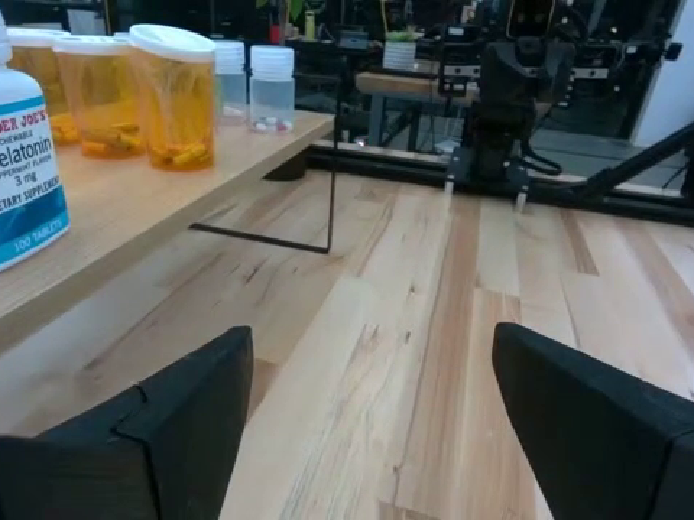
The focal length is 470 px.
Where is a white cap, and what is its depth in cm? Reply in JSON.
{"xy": [162, 41], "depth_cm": 24.2}
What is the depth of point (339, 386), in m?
0.332
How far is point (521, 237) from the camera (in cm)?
58.2
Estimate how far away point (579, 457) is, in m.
0.075
